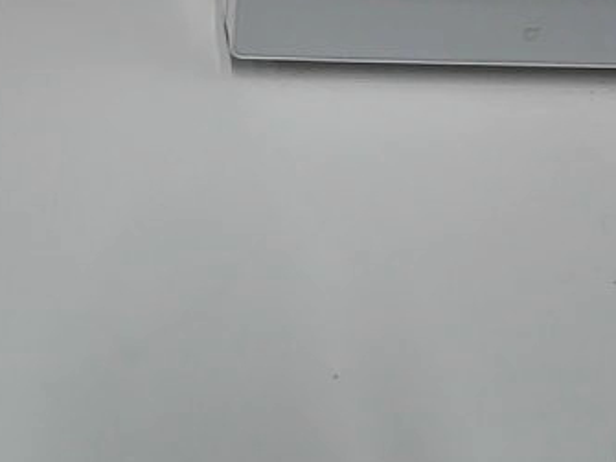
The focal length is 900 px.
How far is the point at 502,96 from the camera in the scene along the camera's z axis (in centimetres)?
54.0

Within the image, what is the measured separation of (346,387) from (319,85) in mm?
197

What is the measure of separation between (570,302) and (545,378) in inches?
1.74

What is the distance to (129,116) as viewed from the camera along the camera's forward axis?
50.1 centimetres

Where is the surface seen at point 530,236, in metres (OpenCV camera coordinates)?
(0.114, 0.002, 0.474)

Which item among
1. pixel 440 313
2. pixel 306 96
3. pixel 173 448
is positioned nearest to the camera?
pixel 173 448

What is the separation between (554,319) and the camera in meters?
0.441

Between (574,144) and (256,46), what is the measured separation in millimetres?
188

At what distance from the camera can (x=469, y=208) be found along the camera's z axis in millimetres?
480

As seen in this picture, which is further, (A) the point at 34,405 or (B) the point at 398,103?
(B) the point at 398,103

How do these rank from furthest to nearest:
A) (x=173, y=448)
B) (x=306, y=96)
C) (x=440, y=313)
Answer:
(x=306, y=96) > (x=440, y=313) > (x=173, y=448)

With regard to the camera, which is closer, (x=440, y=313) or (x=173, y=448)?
(x=173, y=448)

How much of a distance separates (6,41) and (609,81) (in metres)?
0.364

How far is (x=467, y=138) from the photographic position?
0.513 meters

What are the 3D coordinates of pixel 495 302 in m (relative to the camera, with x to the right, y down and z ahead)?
(0.090, 0.034, 0.446)

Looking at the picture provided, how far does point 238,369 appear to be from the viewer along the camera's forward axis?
40.8cm

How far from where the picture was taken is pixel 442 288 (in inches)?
17.66

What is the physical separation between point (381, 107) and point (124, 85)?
0.150m

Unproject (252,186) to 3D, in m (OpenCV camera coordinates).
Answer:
(-0.029, -0.023, 0.478)

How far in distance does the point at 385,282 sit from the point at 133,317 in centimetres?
12.3

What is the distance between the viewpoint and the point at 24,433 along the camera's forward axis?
0.378m

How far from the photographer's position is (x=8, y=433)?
377 millimetres

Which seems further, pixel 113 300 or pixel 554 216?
pixel 554 216
